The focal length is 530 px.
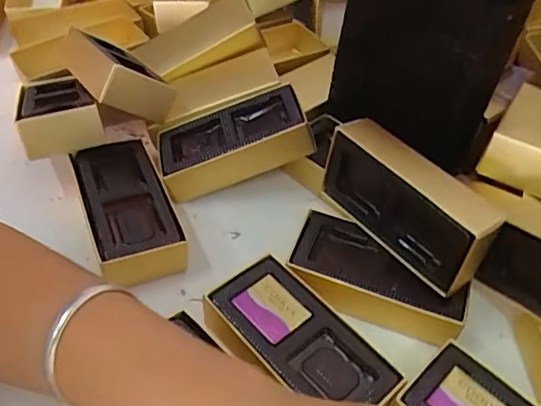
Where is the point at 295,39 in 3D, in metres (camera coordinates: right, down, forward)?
(0.026, -0.174, 0.566)

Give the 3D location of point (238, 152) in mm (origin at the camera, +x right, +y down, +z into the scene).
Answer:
(-24, -37, 386)

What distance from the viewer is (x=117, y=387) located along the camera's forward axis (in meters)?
0.218

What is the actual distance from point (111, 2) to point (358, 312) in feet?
1.413

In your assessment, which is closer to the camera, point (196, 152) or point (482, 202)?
point (482, 202)

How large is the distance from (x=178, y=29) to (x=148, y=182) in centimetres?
19.2

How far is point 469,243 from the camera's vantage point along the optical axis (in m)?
0.293

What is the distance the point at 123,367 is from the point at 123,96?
229mm

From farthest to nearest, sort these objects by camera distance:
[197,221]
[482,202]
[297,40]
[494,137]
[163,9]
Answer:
[297,40] → [163,9] → [197,221] → [494,137] → [482,202]

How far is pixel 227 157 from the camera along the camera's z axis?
38.8cm

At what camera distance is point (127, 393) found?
216mm

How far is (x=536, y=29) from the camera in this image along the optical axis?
0.486m

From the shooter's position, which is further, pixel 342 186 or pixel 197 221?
pixel 197 221

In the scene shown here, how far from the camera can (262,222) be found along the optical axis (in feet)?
1.324

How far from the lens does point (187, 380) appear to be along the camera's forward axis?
0.215 meters

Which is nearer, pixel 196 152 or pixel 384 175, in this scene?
pixel 384 175

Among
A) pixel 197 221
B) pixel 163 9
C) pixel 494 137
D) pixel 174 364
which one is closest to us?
pixel 174 364

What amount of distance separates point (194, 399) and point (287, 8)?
18.58 inches

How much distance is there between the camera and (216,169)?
0.395 meters

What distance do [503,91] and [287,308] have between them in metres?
0.308

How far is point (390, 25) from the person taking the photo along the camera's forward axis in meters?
0.383

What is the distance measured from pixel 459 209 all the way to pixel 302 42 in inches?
12.63

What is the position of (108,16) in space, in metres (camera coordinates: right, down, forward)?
(-0.168, -0.193, 0.551)
